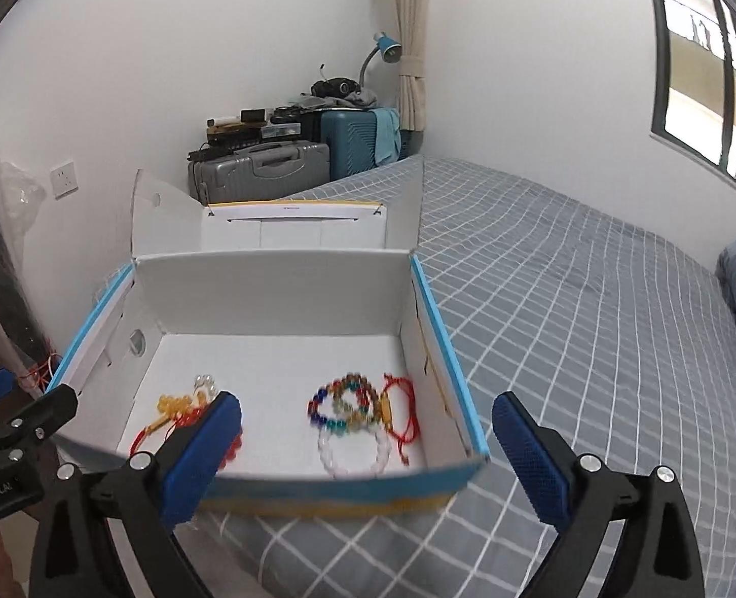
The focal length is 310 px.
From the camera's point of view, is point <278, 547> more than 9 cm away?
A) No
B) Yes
B
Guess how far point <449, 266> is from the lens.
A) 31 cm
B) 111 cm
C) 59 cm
C
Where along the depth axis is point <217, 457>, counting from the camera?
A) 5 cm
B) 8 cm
B
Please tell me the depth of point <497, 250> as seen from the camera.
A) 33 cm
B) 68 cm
B
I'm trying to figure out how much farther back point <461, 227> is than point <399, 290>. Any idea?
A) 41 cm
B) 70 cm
A
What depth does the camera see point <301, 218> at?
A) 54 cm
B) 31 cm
A
